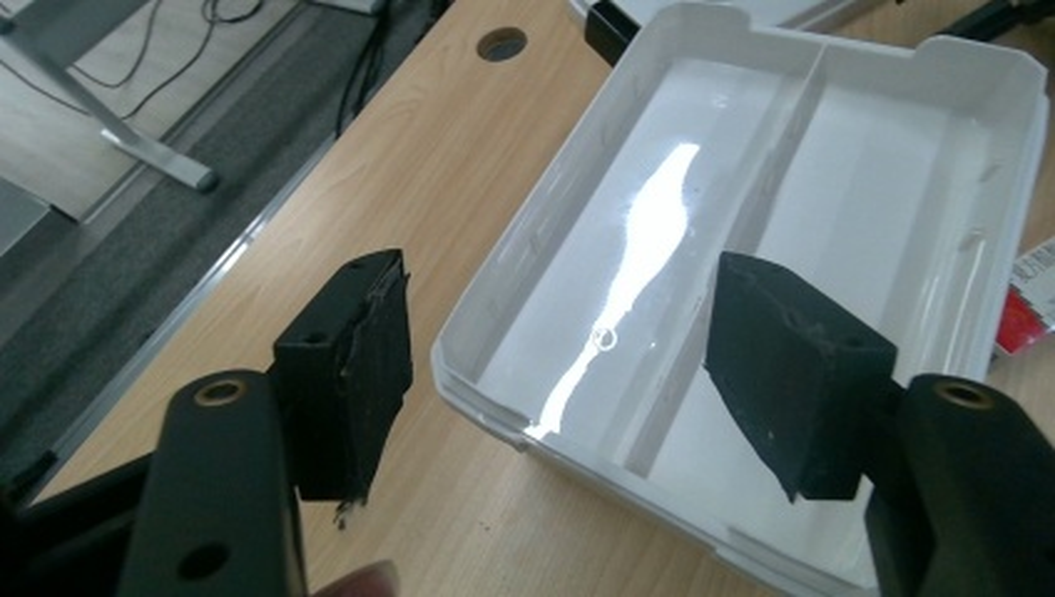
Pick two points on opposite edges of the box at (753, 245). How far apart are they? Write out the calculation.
Actual size ≈ 18.0 cm
Edge pixels: (563, 148), (986, 365)
Size in pixels = sqrt((986 - 563)^2 + (365 - 148)^2) = 475 px
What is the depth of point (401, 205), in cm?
43.8
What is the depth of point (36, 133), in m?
1.751
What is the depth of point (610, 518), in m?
0.298
